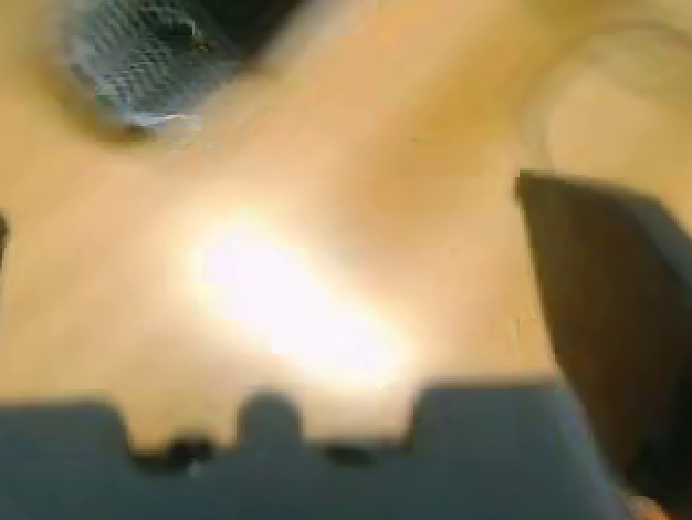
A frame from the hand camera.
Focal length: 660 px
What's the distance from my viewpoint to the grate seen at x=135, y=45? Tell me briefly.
Approximately 11.9 inches.
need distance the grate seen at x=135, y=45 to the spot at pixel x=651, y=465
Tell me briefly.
Roughly 11.2 inches in a straight line.
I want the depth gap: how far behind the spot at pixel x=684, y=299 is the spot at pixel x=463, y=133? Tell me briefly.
Around 13.4 inches deeper.
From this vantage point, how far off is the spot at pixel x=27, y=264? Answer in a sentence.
The depth is 11.2 inches.
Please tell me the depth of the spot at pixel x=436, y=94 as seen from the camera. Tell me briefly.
Roughly 16.5 inches.
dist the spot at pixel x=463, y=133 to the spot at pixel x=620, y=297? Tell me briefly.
Close to 13.3 inches.
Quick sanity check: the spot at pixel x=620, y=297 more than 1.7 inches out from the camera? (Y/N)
Y
